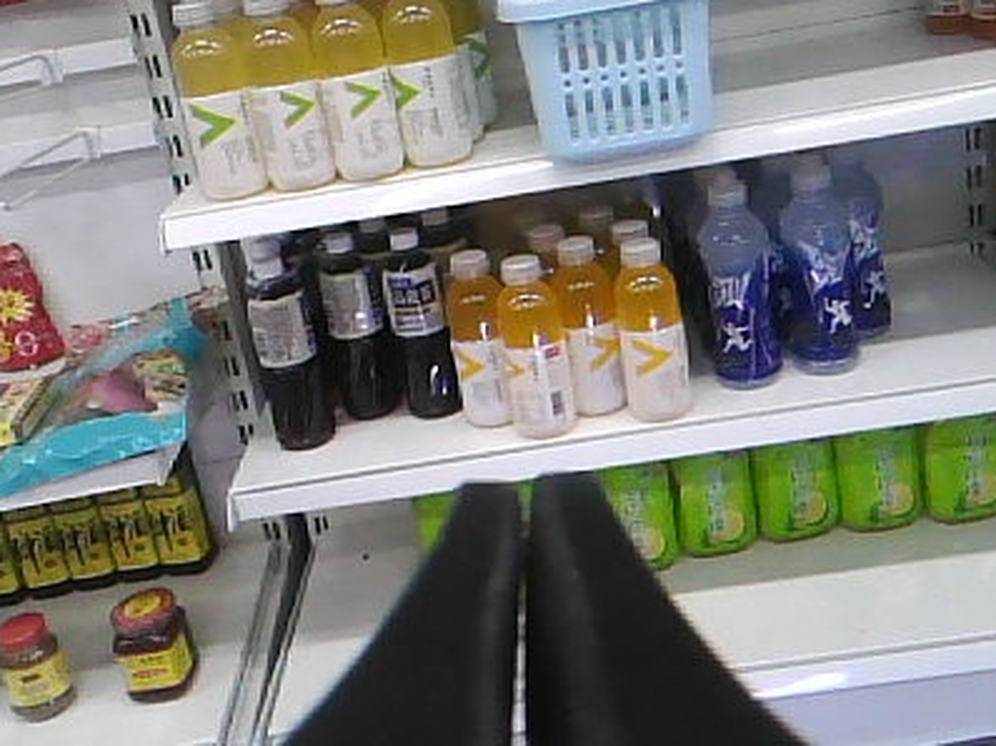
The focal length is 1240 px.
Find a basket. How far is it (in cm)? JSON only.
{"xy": [611, 23], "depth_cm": 105.2}
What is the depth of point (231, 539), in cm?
163.6
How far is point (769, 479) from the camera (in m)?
1.434
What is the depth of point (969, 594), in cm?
131.9
